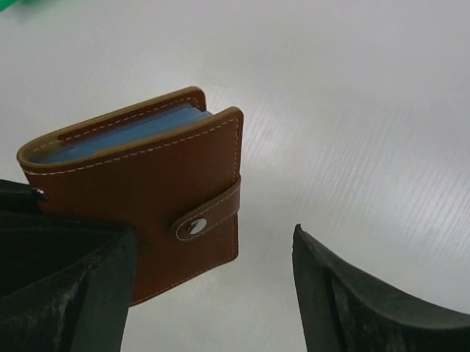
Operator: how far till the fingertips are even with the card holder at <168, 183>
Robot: The card holder at <168, 183> is 0.8 in ahead.
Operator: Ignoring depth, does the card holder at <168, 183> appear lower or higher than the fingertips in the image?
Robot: The card holder at <168, 183> is higher in the image.
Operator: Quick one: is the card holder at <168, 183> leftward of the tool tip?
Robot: yes
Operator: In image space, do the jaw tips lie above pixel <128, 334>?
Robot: Yes.
